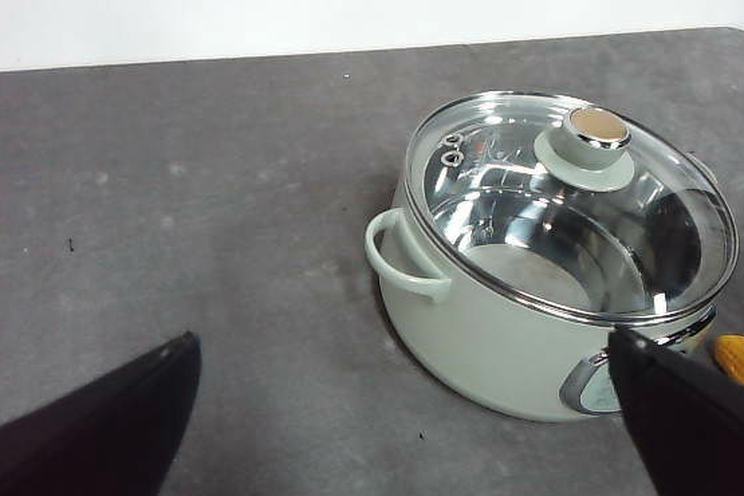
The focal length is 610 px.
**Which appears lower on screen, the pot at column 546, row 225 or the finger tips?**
The finger tips

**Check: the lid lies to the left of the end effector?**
No

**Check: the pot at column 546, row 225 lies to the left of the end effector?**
No

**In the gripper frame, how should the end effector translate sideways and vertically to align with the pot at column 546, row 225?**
12.4 cm right; 11.6 cm down

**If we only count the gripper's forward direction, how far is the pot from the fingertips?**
Approximately 38.7 cm

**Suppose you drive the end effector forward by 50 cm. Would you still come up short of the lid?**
No

